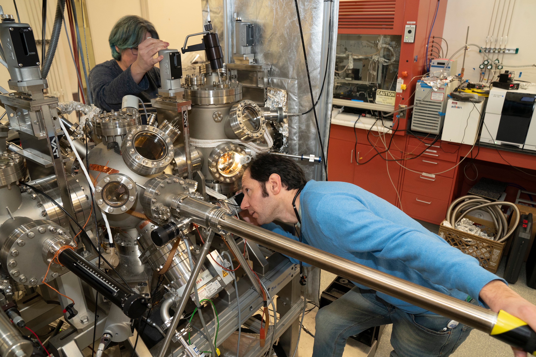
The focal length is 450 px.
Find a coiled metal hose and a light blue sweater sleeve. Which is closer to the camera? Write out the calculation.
Coiled metal hose: pixel (487, 206), depth ≈ 253.3 cm
Light blue sweater sleeve: pixel (395, 242), depth ≈ 108.4 cm
Compare the depths: 108.4 < 253.3
Answer: light blue sweater sleeve
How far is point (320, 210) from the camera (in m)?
1.226
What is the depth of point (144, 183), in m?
1.170
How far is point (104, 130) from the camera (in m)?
1.166
